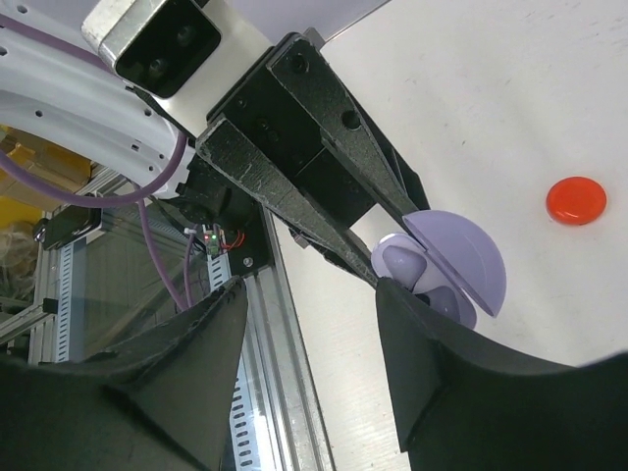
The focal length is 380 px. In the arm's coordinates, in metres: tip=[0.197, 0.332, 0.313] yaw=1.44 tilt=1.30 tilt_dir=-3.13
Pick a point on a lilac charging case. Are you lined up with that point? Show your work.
Lilac charging case: pixel (447, 252)
Where the gripper would land if lowered straight down: (444, 350)
Error right in the picture ≈ 0.052 m
Error up in the picture ≈ 0.006 m
Picture right, in the arm's axes = (cos(yaw), sin(yaw)) = (cos(1.44), sin(1.44)) = (0.130, 0.991)
Picture up, in the arm's axes = (-sin(yaw), cos(yaw)) = (-0.991, 0.130)
Move = error right * picture right + error up * picture up = 0.052 * (0.130, 0.991) + 0.006 * (-0.991, 0.130) = (0.001, 0.052) m
Target = tip + move = (0.197, 0.332) + (0.001, 0.052) = (0.198, 0.384) m
Distance to move = sqrt(0.001^2 + 0.052^2) = 0.052 m
Lined up (within 0.02 m)? 0.052 >= 0.02, so no
